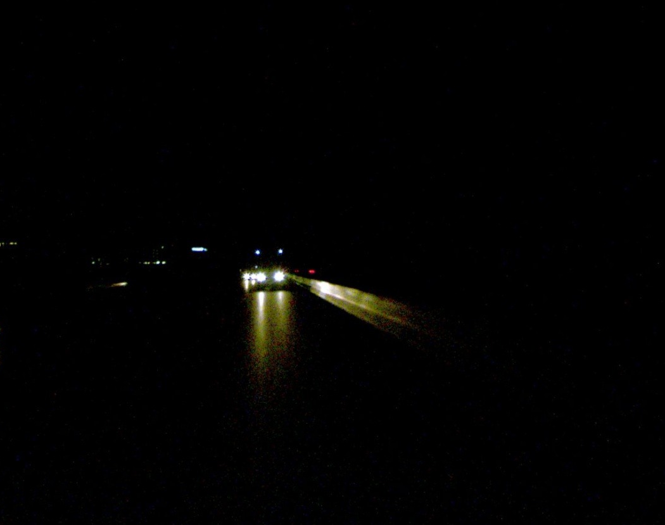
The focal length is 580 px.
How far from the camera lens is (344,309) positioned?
68.9ft

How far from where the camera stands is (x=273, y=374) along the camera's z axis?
8.99 meters

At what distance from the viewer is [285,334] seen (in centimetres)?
1453

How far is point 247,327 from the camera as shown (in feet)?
53.6

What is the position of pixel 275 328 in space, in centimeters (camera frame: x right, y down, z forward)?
(-161, 182, 1594)

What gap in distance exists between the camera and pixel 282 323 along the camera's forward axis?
17.0 meters

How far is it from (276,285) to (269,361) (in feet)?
115

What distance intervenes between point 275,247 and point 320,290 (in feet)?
48.0

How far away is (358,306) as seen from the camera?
18940 mm

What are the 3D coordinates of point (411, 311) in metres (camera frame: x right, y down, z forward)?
(1.55, 0.97, 11.66)

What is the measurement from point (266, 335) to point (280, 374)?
209 inches

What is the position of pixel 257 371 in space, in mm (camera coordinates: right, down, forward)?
(-1235, 1774, 9328)

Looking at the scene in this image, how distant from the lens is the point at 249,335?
569 inches

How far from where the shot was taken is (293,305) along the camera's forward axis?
24.8m

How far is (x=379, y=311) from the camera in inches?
591
